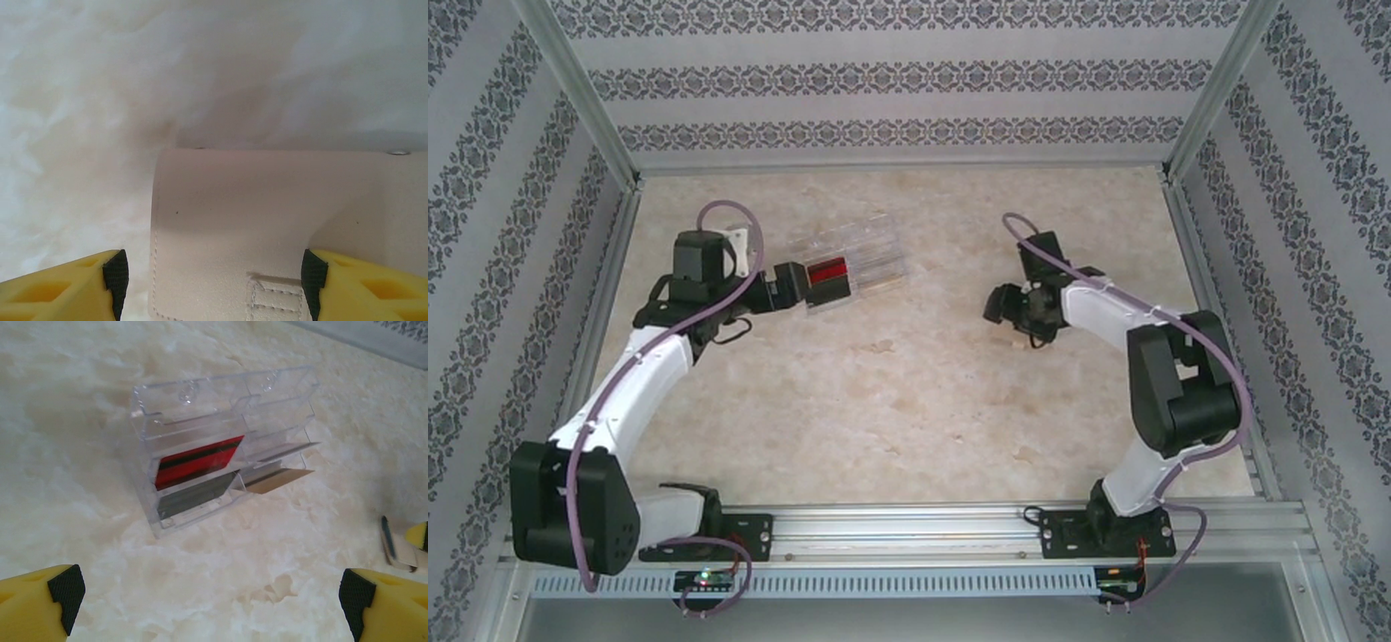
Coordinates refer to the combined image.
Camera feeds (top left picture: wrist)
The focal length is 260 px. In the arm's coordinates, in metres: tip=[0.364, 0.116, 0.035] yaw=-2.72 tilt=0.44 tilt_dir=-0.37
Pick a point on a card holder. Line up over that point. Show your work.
Card holder: pixel (267, 214)
Where the gripper would land: (222, 252)
Error right in the image ≈ 0.016 m
Error up in the image ≈ 0.016 m
Image right, in the arm's axes = (cos(yaw), sin(yaw)) = (cos(-2.72), sin(-2.72)) = (-0.912, -0.409)
Image up, in the arm's axes = (-sin(yaw), cos(yaw)) = (0.409, -0.912)
Move = error right × image right + error up × image up = 0.016 × (-0.912, -0.409) + 0.016 × (0.409, -0.912) = (-0.008, -0.021) m
Target = tip + move = (0.364, 0.116) + (-0.008, -0.021) = (0.356, 0.095) m
Length of the move = √((-0.008)² + (-0.021)²) = 0.022 m
Lined up before moving (within 0.02 m)? 0.022 ≥ 0.02, so no
